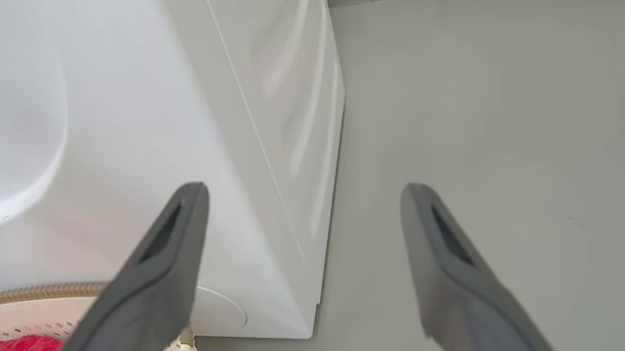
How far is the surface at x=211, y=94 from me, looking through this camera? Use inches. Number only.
11.2
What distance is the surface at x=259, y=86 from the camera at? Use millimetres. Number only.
360
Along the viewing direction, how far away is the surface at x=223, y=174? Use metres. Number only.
0.318
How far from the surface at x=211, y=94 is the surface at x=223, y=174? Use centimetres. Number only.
5.8
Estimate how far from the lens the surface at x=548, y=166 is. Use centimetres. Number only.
58.7
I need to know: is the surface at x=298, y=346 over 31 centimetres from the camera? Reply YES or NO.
YES
